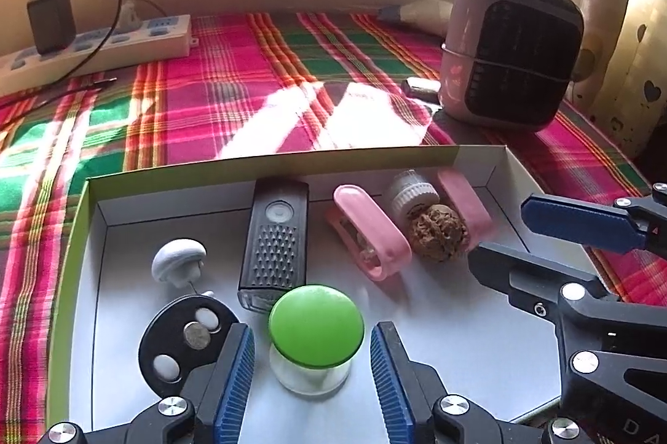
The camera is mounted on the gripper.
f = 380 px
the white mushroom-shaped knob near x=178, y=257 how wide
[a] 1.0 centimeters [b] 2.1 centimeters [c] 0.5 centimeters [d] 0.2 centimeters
b
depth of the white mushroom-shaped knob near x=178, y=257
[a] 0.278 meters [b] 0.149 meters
b
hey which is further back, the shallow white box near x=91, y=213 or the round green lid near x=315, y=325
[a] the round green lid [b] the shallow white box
b
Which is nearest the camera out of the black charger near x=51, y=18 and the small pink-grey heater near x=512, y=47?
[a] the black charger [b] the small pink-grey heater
b
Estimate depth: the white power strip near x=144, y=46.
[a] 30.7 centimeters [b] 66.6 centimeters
a
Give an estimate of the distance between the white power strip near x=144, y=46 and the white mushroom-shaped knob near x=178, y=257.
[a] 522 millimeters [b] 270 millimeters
b
